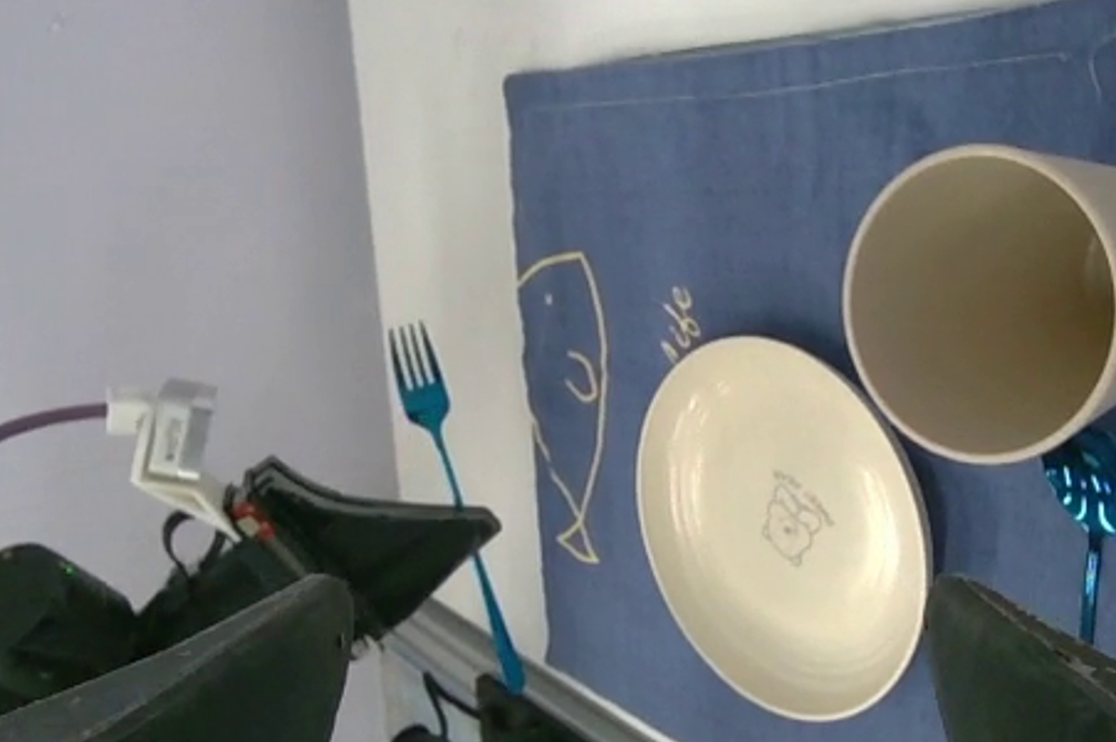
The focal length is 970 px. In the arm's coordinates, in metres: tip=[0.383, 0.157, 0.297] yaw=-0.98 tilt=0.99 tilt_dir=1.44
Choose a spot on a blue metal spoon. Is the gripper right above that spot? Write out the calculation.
Blue metal spoon: pixel (1092, 478)
Where the gripper would land: (1098, 422)
Gap right in the picture ≈ -0.045 m
Gap up in the picture ≈ -0.048 m
Picture right, in the arm's axes = (cos(yaw), sin(yaw)) = (cos(-0.98), sin(-0.98)) = (0.557, -0.830)
Picture up, in the arm's axes = (-sin(yaw), cos(yaw)) = (0.830, 0.557)
Move = gap right · picture right + gap up · picture up = -0.045 · (0.557, -0.830) + (-0.048) · (0.830, 0.557) = (-0.065, 0.011) m
Target = tip + move = (0.383, 0.157) + (-0.065, 0.011) = (0.318, 0.168) m
Distance to move = √((-0.065)² + 0.011²) = 0.066 m
Lined up (within 0.02 m)? 0.066 ≥ 0.02, so no
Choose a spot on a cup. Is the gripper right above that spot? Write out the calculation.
Cup: pixel (1020, 283)
Where the gripper would land: (1098, 422)
Gap right in the picture ≈ -0.063 m
Gap up in the picture ≈ 0.026 m
Picture right, in the arm's axes = (cos(yaw), sin(yaw)) = (cos(-0.98), sin(-0.98)) = (0.557, -0.830)
Picture up, in the arm's axes = (-sin(yaw), cos(yaw)) = (0.830, 0.557)
Move = gap right · picture right + gap up · picture up = -0.063 · (0.557, -0.830) + 0.026 · (0.830, 0.557) = (-0.014, 0.067) m
Target = tip + move = (0.383, 0.157) + (-0.014, 0.067) = (0.369, 0.224) m
Distance to move = √((-0.014)² + 0.067²) = 0.068 m
Lined up (within 0.02 m)? 0.068 ≥ 0.02, so no
